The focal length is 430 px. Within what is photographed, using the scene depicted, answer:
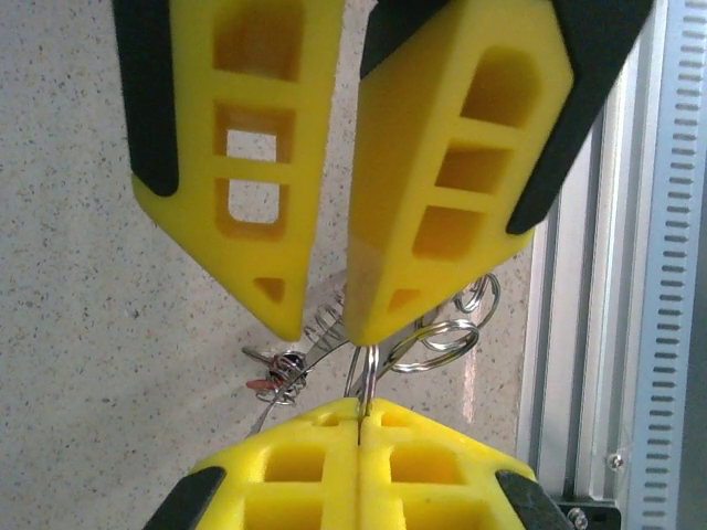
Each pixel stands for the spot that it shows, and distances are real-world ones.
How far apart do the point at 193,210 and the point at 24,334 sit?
320 mm

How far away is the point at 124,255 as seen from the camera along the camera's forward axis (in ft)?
0.985

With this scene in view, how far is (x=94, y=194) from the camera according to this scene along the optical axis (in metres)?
0.299

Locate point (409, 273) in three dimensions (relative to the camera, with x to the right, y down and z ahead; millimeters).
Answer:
(9, 1, 72)

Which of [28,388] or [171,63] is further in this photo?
[28,388]

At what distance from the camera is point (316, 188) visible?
0.203 ft

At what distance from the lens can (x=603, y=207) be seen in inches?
12.50

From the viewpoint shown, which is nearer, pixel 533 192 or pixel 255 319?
pixel 533 192

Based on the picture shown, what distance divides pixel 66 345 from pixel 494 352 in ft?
1.001

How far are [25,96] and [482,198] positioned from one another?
1.157 feet

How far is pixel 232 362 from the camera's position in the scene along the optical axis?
1.001 feet

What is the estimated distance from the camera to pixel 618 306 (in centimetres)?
31.9

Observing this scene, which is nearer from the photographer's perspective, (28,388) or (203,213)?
(203,213)

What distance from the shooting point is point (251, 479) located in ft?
0.200

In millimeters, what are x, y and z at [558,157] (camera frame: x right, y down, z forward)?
(31, -16, 65)

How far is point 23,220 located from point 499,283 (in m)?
0.340

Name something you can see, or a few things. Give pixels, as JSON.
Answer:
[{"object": "keyring", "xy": [368, 375]}]

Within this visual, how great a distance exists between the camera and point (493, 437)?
31.6 centimetres
